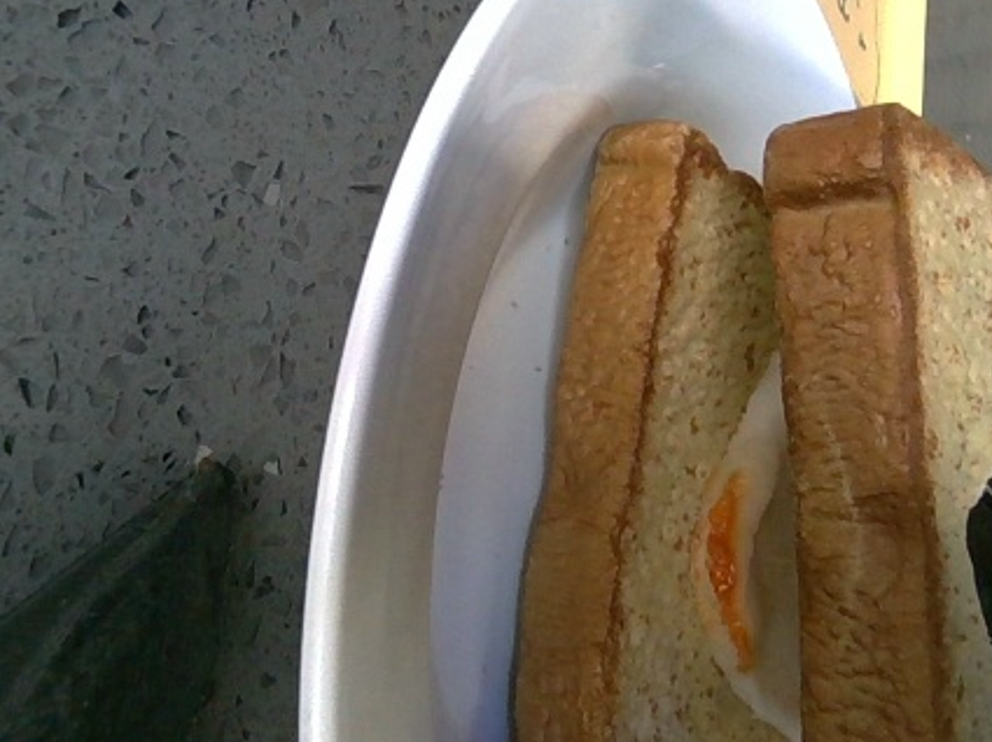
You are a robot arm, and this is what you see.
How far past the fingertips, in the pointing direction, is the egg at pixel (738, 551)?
approximately 0.035 meters
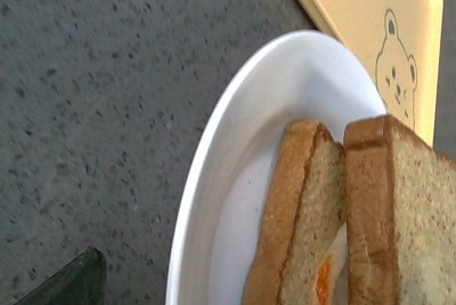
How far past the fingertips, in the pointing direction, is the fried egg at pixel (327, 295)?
approximately 0.059 meters
